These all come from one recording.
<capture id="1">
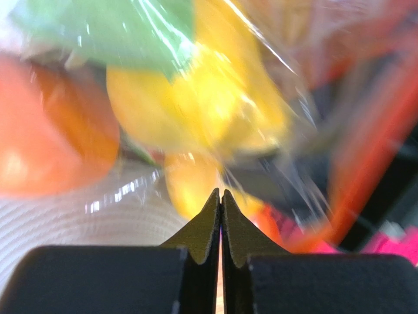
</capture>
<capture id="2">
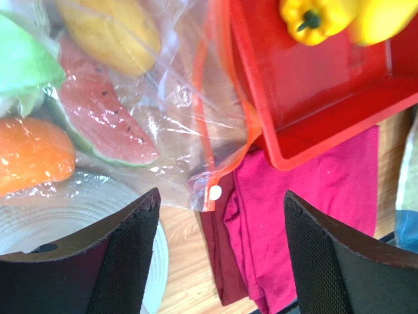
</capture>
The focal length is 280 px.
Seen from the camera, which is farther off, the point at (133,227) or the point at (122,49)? point at (122,49)
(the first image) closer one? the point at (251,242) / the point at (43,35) point at (251,242)
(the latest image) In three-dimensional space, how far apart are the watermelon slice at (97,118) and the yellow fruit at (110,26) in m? 0.076
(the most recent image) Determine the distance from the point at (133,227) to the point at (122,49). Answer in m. 0.180
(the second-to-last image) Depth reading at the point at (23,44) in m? 0.164
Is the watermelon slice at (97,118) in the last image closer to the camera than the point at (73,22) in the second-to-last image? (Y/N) N.
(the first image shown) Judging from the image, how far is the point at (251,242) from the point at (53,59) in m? 0.163
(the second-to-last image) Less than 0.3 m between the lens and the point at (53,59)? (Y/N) Y.
